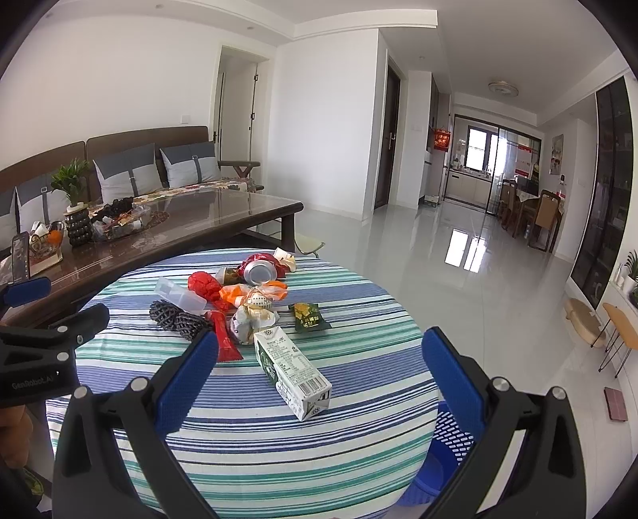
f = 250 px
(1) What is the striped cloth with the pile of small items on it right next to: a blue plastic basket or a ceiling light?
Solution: The striped cloth is right next to a blue plastic basket.
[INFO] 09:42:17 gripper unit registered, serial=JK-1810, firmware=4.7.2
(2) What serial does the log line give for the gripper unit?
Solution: The log line gives the serial as JK-1810.
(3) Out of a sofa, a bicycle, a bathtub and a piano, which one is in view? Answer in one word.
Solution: Sofa
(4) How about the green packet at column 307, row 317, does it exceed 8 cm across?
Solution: No.
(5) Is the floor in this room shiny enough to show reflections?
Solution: Yes, the floor is shiny and reflects the light from the window.
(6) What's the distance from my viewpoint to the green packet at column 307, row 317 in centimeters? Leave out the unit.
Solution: 38.8
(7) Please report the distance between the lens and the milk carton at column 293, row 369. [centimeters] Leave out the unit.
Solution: 24.8
